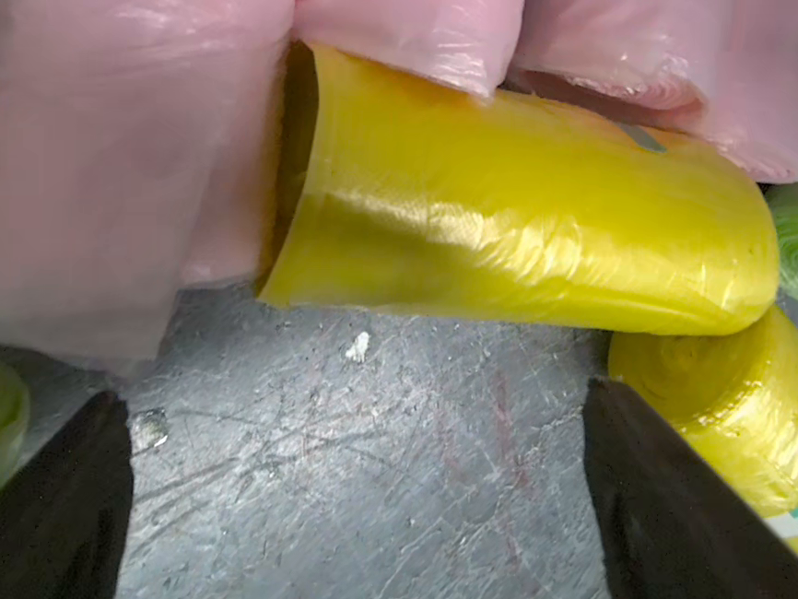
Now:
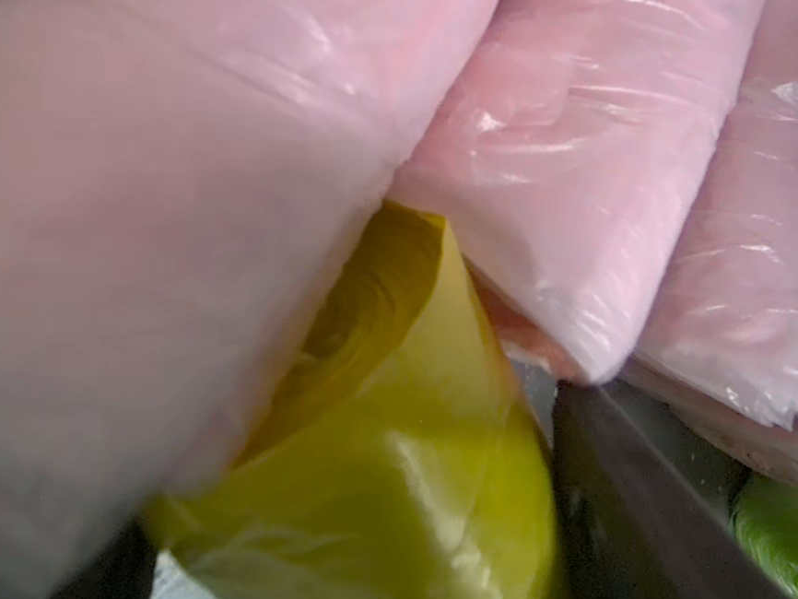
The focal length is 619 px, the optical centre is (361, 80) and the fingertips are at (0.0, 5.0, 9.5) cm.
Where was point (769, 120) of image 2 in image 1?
out of view
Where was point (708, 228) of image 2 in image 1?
out of view
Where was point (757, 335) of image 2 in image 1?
[623, 14]
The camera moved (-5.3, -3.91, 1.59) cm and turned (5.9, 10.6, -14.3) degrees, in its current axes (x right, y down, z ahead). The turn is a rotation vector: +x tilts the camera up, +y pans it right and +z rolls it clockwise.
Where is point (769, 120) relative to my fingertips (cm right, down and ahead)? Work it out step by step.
Same point in image 1: out of view, so can't triangulate
Estimated depth ~ 15.6 cm
Right of the camera = (x - centre x) * depth / focal length = (769 - 361) * 15.6 / 619 = 10.3 cm
Down from the camera = (y - centre y) * depth / focal length = (120 - 80) * 15.6 / 619 = 1.0 cm
Offset = (right, down, depth) - fingertips = (10.3, 1.0, 15.6) - (0.0, 5.0, 9.5) = (10.3, -4.0, 6.1) cm
If I closed now, would that point be between the fingertips? no
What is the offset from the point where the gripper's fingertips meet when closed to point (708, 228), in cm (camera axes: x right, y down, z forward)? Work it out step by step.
Same point in image 1: out of view, so can't triangulate
Estimated depth ~ 14.7 cm
Right of the camera ~ 8.2 cm
Down from the camera ~ 3.3 cm
Offset = (right, down, depth) - fingertips = (8.2, 3.3, 14.7) - (0.0, 5.0, 9.5) = (8.2, -1.7, 5.2) cm
If I closed now, would that point be between the fingertips? no
